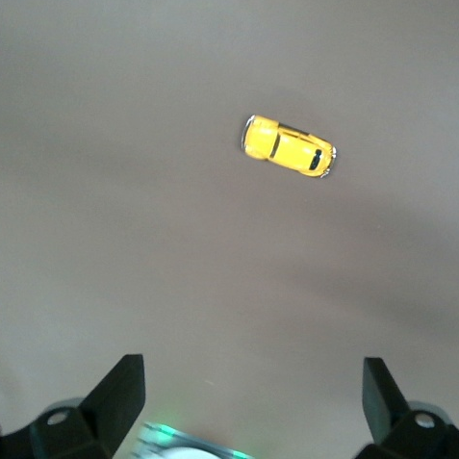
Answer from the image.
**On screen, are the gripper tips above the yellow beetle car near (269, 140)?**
no

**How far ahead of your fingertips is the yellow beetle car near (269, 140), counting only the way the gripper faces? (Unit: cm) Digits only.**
27.7

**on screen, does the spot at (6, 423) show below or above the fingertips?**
below

